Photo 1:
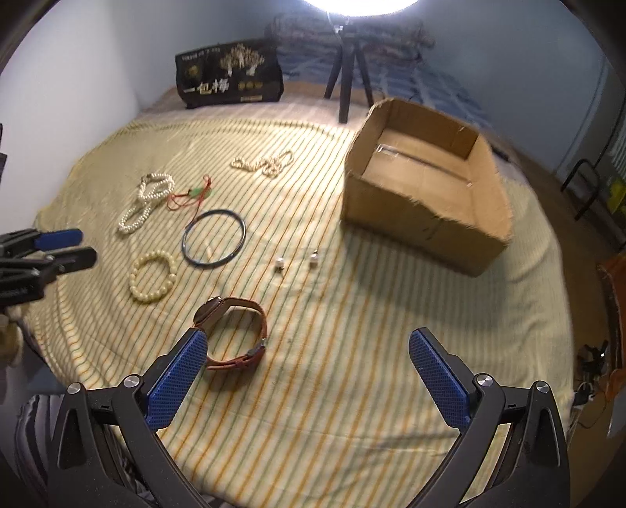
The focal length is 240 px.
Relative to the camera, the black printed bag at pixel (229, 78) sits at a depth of 0.379 m.
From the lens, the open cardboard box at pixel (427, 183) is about 0.278 m away.
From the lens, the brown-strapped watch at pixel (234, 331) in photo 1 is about 0.184 m away.
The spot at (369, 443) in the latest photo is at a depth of 0.136 m.
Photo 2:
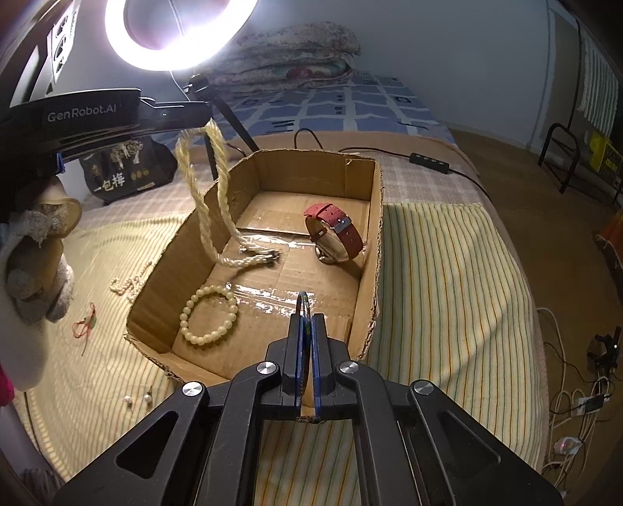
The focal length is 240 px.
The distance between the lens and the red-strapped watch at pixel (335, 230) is 0.191 m.
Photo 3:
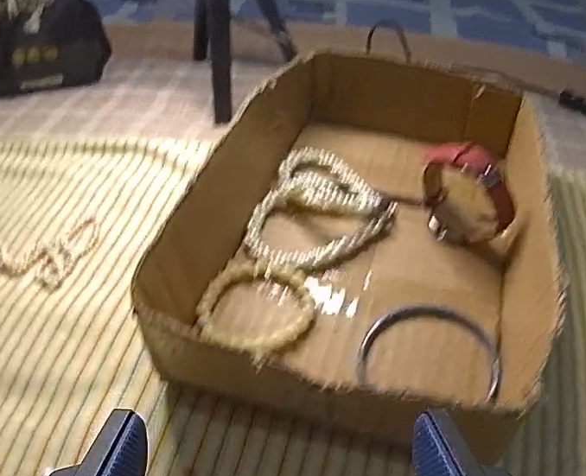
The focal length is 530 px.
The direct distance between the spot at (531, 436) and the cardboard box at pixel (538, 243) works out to 0.096 m.
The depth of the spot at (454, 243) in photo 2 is 0.230 m.
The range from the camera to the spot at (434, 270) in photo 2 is 0.215 m.
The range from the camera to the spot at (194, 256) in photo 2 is 0.223 m.
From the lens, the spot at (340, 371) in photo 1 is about 0.167 m away.
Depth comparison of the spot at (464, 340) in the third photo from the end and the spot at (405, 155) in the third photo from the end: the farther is the spot at (405, 155) in the third photo from the end.
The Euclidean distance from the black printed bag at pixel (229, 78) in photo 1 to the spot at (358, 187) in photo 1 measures 0.426 m.
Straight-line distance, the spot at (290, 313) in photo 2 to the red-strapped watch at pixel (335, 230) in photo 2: 0.081 m.
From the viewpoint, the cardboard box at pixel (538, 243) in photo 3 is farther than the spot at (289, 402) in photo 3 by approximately 0.045 m.
